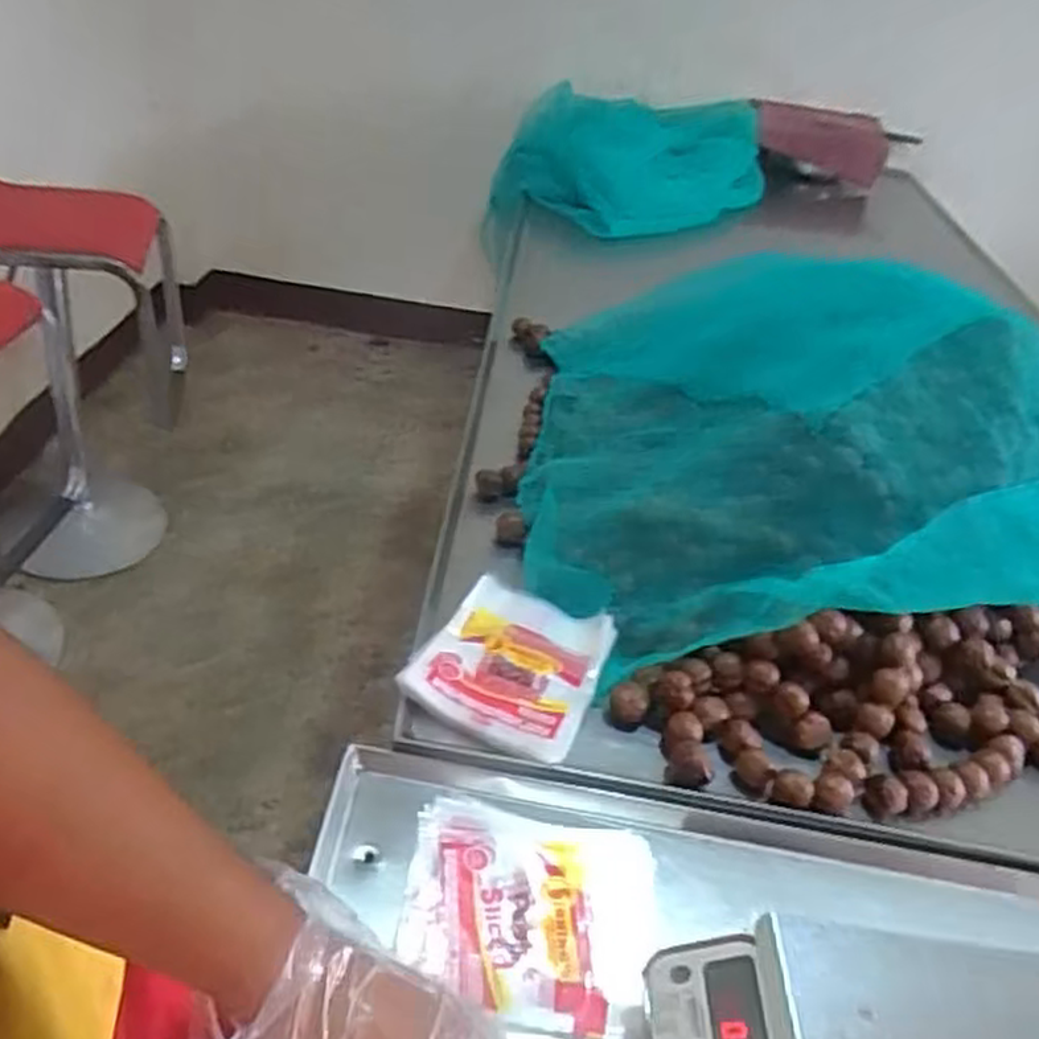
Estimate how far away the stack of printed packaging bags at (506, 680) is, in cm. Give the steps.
Opposite edges: (410, 659), (582, 726)
Real size ≈ 17.8 cm
Size in the image = sqrt((582 - 410)^2 + (726 - 659)^2) = 185 px
Focal length ≈ 890 px
Distance from the camera = focal length * real size / size in the image = 890 * 17.8 / 185 = 85.6 cm
